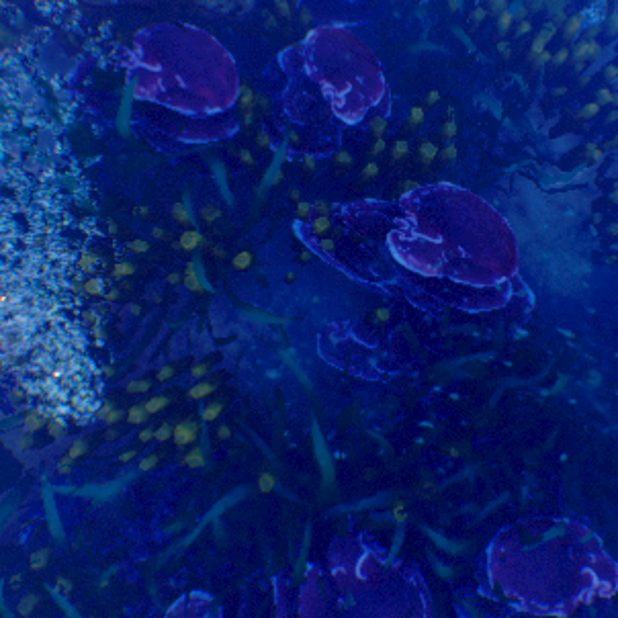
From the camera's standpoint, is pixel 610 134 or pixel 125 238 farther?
pixel 610 134

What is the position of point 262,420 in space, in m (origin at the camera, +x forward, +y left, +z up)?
(5.55, 0.32, -0.87)

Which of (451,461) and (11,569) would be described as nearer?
(451,461)

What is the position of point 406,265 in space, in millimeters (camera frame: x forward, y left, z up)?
(4727, -733, 334)

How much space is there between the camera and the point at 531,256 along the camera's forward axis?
6.06 meters

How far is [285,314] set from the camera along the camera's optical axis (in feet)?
18.2

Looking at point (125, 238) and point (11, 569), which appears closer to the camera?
point (125, 238)

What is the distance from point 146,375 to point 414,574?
2.47 metres

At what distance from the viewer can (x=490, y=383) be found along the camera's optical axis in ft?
16.3

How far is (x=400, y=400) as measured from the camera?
5554mm

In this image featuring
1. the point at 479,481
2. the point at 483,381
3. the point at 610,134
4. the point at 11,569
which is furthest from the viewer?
the point at 610,134

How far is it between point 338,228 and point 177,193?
1256 mm

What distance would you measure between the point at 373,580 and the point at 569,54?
5038 millimetres

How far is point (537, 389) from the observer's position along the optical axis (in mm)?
4963

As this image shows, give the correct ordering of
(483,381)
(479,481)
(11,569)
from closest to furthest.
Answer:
(483,381)
(479,481)
(11,569)

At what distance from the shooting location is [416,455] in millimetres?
4986

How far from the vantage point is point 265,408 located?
5539mm

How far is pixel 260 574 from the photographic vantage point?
17.5 feet

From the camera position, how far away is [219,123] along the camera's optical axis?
519cm

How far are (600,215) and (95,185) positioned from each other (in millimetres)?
4775

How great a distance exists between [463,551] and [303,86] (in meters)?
3.78

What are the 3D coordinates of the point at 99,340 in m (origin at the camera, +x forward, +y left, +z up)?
(5.30, 1.52, -0.20)

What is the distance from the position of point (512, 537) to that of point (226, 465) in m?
2.17
